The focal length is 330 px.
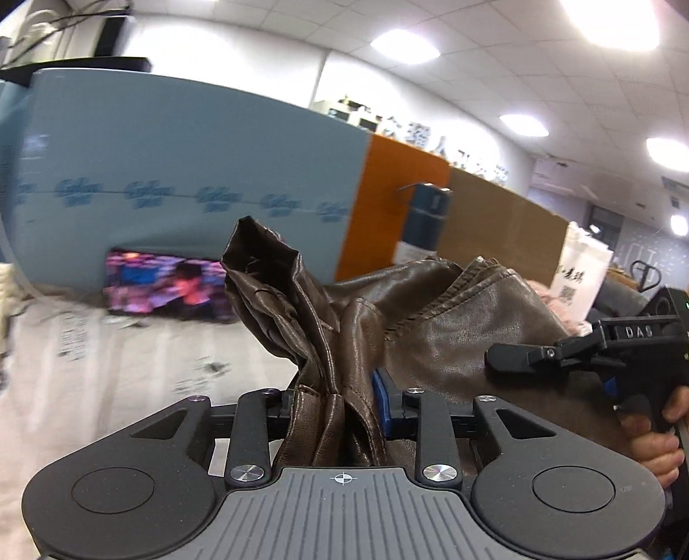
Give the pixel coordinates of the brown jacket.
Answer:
[453,320]

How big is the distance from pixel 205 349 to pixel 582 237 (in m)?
0.927

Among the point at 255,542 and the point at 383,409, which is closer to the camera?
the point at 255,542

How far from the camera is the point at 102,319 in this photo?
267 millimetres

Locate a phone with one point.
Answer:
(163,292)

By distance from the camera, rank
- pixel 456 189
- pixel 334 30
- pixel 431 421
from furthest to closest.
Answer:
pixel 334 30 > pixel 456 189 > pixel 431 421

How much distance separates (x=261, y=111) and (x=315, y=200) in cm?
14.4

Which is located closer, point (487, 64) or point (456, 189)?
point (456, 189)

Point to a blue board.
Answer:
(181, 169)

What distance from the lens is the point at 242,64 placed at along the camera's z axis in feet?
10.077

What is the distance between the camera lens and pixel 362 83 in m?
3.666

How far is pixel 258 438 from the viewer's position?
7.2 centimetres

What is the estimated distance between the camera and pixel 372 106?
3.822 metres

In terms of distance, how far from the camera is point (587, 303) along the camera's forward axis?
77.8 cm

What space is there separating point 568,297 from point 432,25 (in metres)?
2.748

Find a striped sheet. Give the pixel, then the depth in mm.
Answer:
[101,368], 207 mm

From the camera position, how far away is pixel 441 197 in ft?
1.599

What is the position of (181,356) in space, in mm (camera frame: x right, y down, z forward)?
(-146, 67, 263)

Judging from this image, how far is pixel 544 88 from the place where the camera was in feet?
8.365

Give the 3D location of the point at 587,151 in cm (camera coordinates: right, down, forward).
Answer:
(351.0, -192.1, 354.9)

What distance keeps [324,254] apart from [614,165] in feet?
17.168
